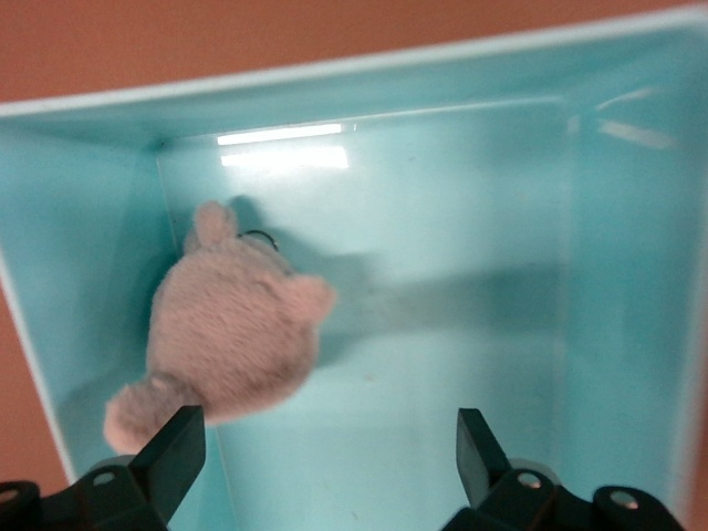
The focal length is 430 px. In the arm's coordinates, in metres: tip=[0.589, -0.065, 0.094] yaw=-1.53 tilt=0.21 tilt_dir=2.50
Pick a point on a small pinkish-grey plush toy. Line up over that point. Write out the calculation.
Small pinkish-grey plush toy: at (228, 332)
Where the gripper would land: (361, 334)
Error right in the picture: about -0.048 m
Error up in the picture: about 0.030 m
Picture right, in the arm's axes = (cos(yaw), sin(yaw)) = (cos(-1.53), sin(-1.53)) = (0.041, -0.999)
Picture up, in the arm's axes = (-sin(yaw), cos(yaw)) = (0.999, 0.041)
Move = error right * picture right + error up * picture up = -0.048 * (0.041, -0.999) + 0.030 * (0.999, 0.041) = (0.028, 0.049) m
New position = tip + move = (0.589, -0.065) + (0.028, 0.049) = (0.617, -0.016) m
Distance to move = sqrt(0.028^2 + 0.049^2) = 0.056 m
Lined up before the move (within 0.02 m)? 0.056 >= 0.02, so no
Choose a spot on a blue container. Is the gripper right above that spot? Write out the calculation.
Blue container: at (618, 278)
Where the gripper would land: (361, 334)
Error right in the picture: about 0.115 m
Error up in the picture: about 0.051 m
Picture right, in the arm's axes = (cos(yaw), sin(yaw)) = (cos(-1.53), sin(-1.53)) = (0.041, -0.999)
Picture up, in the arm's axes = (-sin(yaw), cos(yaw)) = (0.999, 0.041)
Move = error right * picture right + error up * picture up = 0.115 * (0.041, -0.999) + 0.051 * (0.999, 0.041) = (0.056, -0.113) m
New position = tip + move = (0.589, -0.065) + (0.056, -0.113) = (0.645, -0.178) m
Distance to move = sqrt(0.056^2 + (-0.113)^2) = 0.126 m
Lined up (within 0.02 m)? 0.126 >= 0.02, so no
